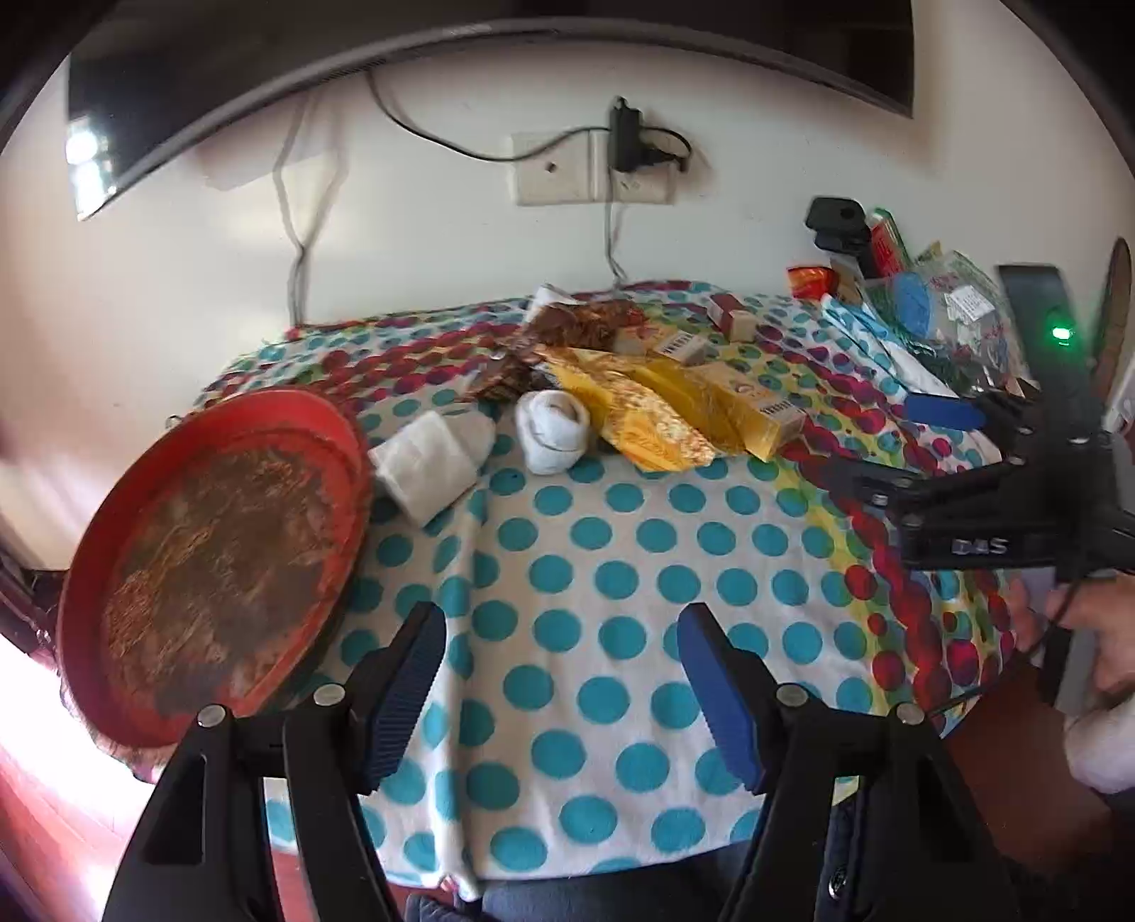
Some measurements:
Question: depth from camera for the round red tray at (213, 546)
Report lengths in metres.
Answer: 0.25 metres

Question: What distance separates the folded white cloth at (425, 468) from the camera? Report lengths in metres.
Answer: 0.24 metres

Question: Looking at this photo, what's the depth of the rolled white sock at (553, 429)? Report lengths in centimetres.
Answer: 23 centimetres

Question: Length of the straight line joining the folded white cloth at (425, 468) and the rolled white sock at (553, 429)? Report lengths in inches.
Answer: 3 inches

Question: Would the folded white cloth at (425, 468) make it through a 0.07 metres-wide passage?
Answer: Yes

